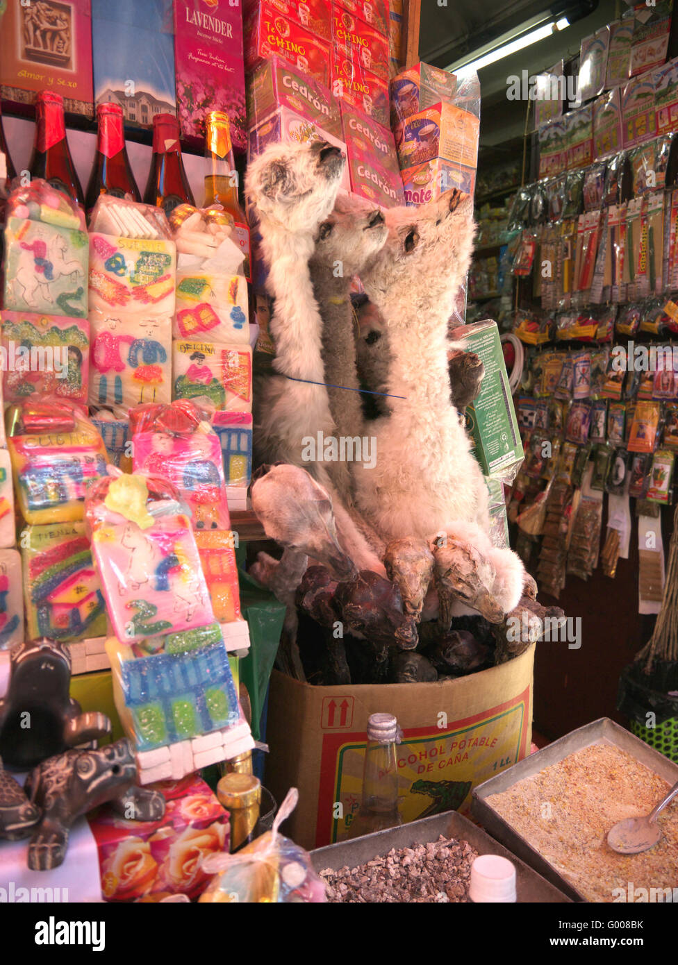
Question: Quick one: the alcohol bottle with label at [224, 180] or the metal tray at [431, 834], which is farther out from the camera? Format: JSON
Answer: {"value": "alcohol bottle with label"}

Question: Quick one: the box with rose print at [161, 843] or the cardboard box at [426, 749], which is farther out from the camera? Format: JSON
Answer: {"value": "cardboard box"}

Question: Quick one: the surface at [353, 606] or the surface at [156, 573], which is farther out from the camera? Format: JSON
Answer: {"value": "surface at [353, 606]"}

Question: The surface at [328, 269]: more than 79 inches from the lens or not? Format: JSON
Answer: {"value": false}

Question: Say the depth of the surface at [638, 775]. (in inches) Format: JSON
Answer: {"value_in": 44.1}

